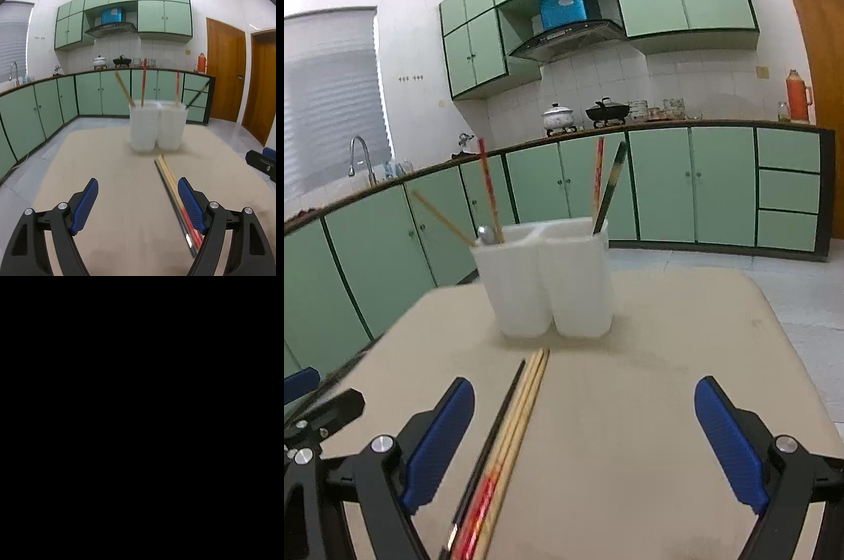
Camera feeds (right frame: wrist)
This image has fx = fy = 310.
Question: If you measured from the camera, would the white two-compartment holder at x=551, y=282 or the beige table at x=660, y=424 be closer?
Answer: I'd say the beige table.

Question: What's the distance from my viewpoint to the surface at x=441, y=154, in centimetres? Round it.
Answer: Estimated at 223 cm.

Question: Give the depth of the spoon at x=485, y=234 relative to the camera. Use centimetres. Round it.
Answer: Roughly 37 cm.

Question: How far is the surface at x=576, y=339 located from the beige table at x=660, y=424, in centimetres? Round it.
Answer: I get 15 cm.

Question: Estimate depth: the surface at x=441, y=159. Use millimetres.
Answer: I'd estimate 2239 mm.

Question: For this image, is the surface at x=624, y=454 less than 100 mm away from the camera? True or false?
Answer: false

